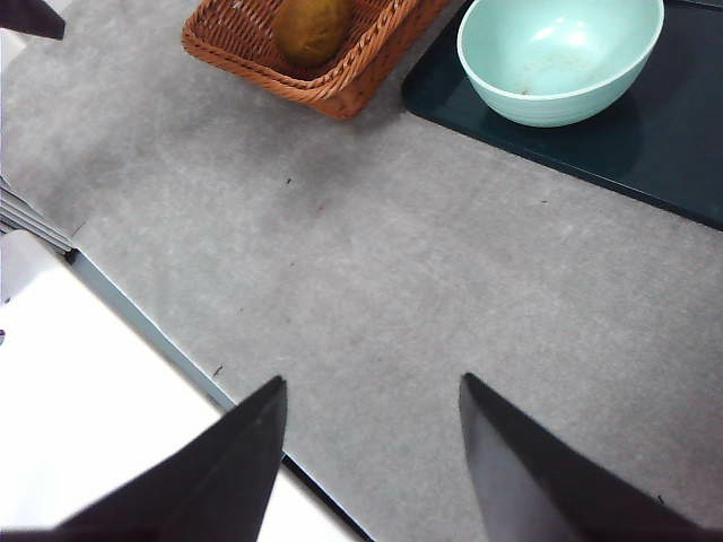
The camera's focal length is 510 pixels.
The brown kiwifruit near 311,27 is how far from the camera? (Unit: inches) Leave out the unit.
16.3
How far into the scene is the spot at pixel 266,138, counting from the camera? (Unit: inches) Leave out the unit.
17.5
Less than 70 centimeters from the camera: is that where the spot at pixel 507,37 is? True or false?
true
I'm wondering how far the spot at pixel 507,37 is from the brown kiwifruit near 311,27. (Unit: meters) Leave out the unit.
0.156
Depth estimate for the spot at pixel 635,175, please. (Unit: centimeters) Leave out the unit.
31.6
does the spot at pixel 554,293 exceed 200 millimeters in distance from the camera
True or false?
true
